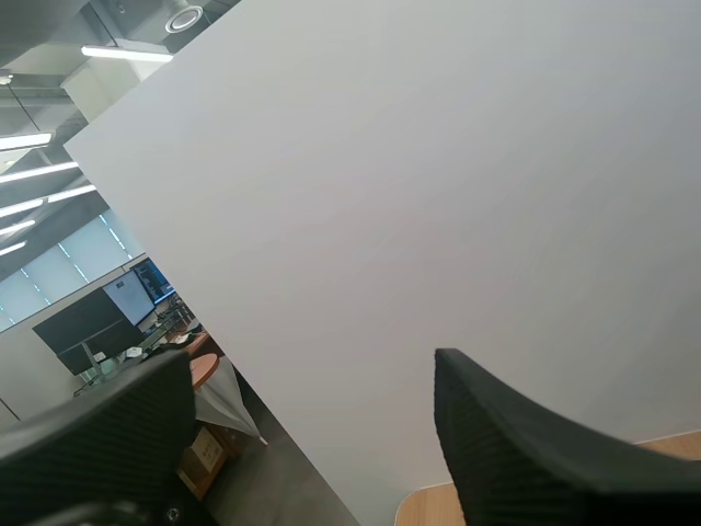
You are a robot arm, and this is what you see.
(1) Can you tell how far the point at <54, 109> is from the camera?
A. 6.56 metres
B. 3.75 metres
Solution: B
(2) Depth to the point at <122, 297>, please.
A. 2.83 metres
B. 5.75 metres
Solution: A
(3) does the point at <411, 389> exceed 2 metres in distance from the camera
A. Yes
B. No
Solution: B
(4) Range to the point at <30, 225>?
A. 2.04 metres
B. 4.01 metres
Solution: B
(5) What's the z-distance of the point at <208, 187> from the camera?
A. 0.59 metres
B. 0.95 metres
Solution: A
(6) At what distance from the camera does the point at <663, 35> appear?
A. 0.43 metres
B. 0.23 metres
Solution: A
(7) How far does the camera sit from the point at <208, 375>?
A. 2.08 metres
B. 1.48 metres
Solution: A
(8) Give the 3D distance separating the point at <54, 109> and the point at <663, 35>.
A. 2.46 metres
B. 8.72 metres
C. 4.63 metres
Solution: C
